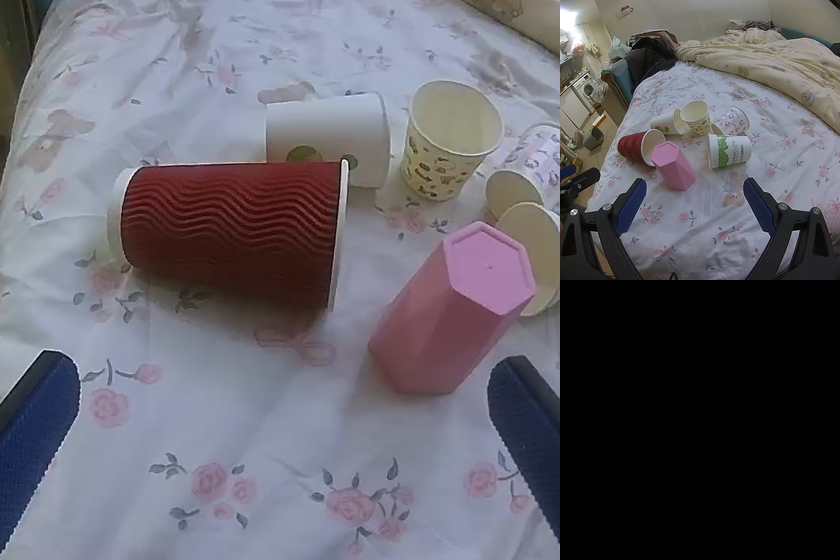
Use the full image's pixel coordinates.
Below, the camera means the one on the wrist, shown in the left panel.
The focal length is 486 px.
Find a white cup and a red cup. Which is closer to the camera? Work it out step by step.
White cup: pixel (331, 136), depth ≈ 31.0 cm
Red cup: pixel (233, 234), depth ≈ 24.1 cm
Comparison: 24.1 < 31.0
Closer: red cup
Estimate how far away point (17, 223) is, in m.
0.277
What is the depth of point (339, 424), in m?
0.243
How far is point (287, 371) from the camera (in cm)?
25.9
